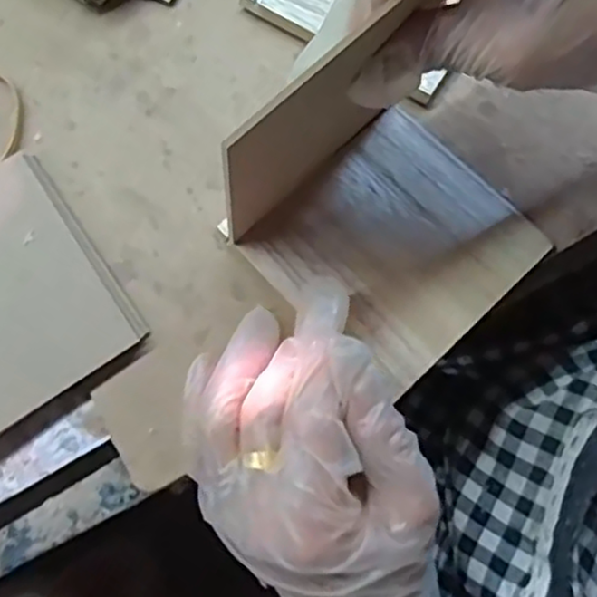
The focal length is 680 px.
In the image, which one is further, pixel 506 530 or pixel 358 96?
pixel 506 530

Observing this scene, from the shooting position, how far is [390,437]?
0.258 m

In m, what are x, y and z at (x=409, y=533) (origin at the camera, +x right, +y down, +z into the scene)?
(0.040, 0.084, 0.258)

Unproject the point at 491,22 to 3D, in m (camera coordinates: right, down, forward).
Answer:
(0.063, -0.090, 0.218)

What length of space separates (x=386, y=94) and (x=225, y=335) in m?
0.121

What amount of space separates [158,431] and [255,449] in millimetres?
54

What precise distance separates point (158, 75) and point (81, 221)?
0.274 ft

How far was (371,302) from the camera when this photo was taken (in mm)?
300

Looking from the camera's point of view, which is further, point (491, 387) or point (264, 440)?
point (491, 387)

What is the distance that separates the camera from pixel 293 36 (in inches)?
13.08

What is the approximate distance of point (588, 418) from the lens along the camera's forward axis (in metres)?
0.336

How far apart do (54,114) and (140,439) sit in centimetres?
16.1

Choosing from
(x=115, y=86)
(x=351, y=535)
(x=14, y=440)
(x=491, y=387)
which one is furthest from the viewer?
(x=491, y=387)

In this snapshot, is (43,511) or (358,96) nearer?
(358,96)

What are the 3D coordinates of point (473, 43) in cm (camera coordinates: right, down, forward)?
(5.9, -8.5, 22.5)

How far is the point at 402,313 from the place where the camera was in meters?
0.300

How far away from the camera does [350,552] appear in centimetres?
24.7

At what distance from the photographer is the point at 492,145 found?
32.2 cm

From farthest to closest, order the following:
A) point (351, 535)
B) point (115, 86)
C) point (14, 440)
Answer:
point (115, 86)
point (14, 440)
point (351, 535)

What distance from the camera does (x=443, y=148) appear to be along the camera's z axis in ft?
1.048

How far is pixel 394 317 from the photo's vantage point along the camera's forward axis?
11.77 inches

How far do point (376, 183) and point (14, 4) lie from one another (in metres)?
0.207

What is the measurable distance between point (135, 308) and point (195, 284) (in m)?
0.028
